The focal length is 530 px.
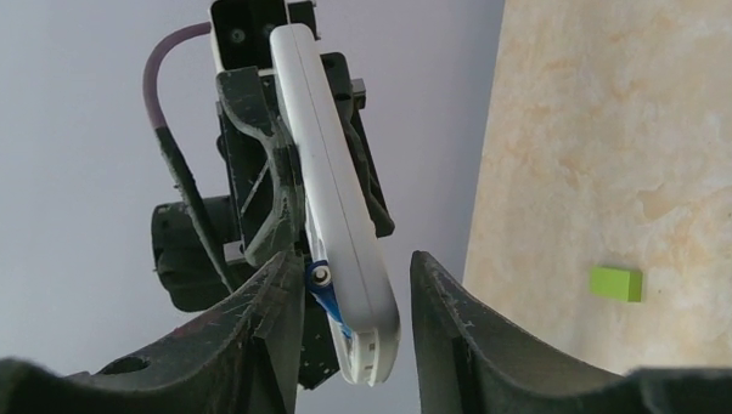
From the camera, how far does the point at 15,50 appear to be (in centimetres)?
63.6

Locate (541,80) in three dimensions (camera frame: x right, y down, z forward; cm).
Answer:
(20.6, -14.8, 61.0)

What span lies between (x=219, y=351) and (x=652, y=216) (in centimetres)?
44.1

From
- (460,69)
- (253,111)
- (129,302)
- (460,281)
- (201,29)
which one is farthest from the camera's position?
(460,281)

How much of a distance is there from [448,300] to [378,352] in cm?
5.2

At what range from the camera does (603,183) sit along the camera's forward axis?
495 mm

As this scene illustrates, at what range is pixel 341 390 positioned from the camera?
2.646ft

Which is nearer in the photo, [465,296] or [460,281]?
[465,296]

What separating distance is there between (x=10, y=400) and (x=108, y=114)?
0.720 m

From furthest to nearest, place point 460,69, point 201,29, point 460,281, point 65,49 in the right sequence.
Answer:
1. point 460,281
2. point 460,69
3. point 65,49
4. point 201,29

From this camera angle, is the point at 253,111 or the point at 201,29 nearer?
the point at 253,111

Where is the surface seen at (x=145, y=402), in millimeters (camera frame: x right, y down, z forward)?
(-18, 16, 43)

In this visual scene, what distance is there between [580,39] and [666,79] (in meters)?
0.138

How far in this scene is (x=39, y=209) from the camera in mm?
670

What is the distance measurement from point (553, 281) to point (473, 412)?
529 millimetres

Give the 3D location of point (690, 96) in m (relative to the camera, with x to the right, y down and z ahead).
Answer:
(0.256, -0.087, 0.408)

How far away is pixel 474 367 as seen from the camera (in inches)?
2.94

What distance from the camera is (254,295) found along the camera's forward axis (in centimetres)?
10.7

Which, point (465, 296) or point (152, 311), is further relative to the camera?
point (152, 311)

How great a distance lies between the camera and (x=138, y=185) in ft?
2.270

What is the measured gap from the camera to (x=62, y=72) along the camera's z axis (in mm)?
651

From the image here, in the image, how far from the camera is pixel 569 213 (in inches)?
21.24

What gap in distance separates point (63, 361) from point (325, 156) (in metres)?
0.701
